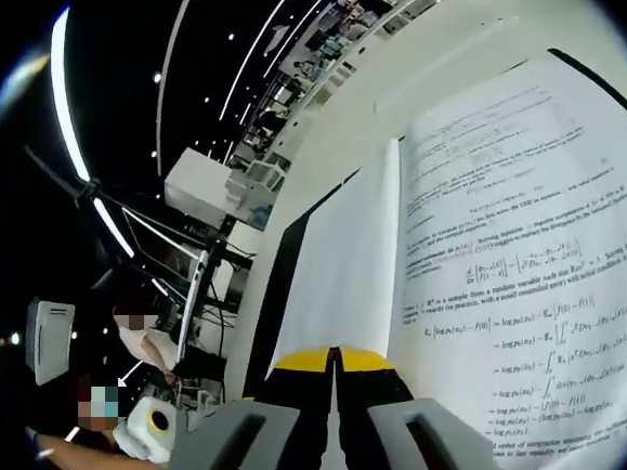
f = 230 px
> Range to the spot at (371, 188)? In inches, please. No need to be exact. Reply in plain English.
Maybe 8 inches.
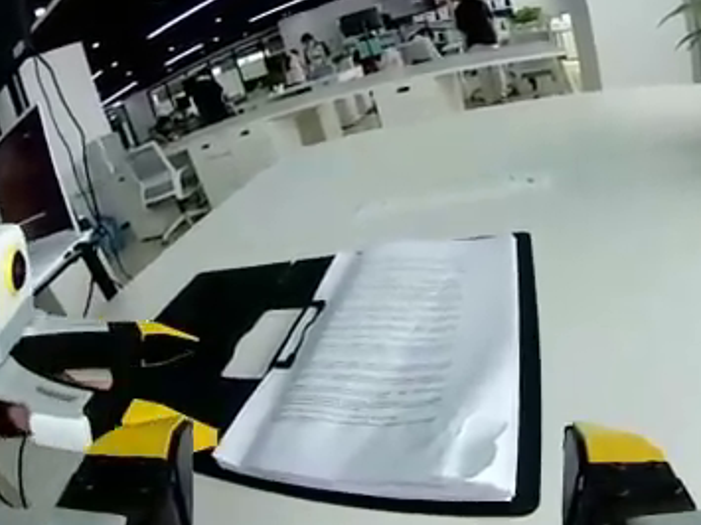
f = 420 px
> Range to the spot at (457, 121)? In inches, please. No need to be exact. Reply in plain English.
Maybe 39 inches.
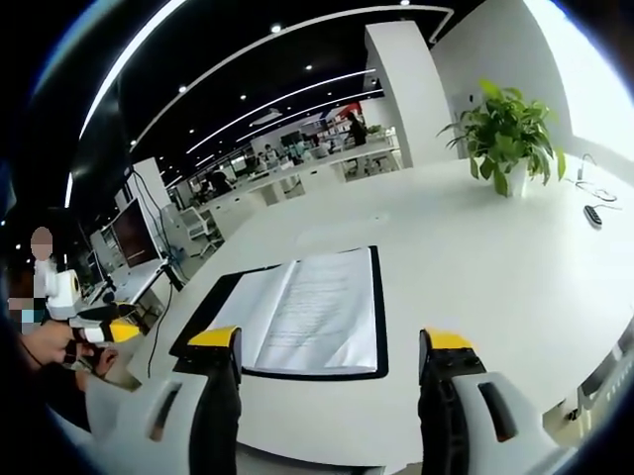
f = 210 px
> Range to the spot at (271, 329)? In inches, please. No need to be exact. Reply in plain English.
Maybe 13 inches.
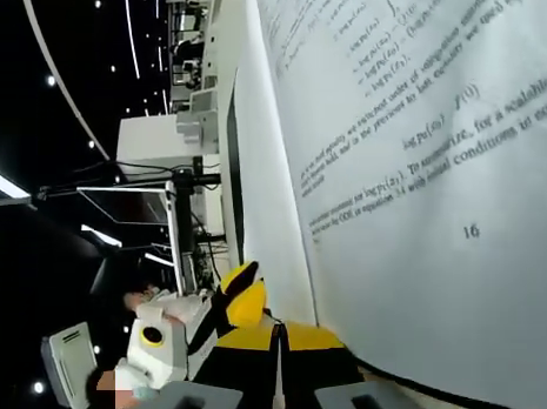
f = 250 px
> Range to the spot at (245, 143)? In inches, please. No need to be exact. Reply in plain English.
Maybe 10 inches.
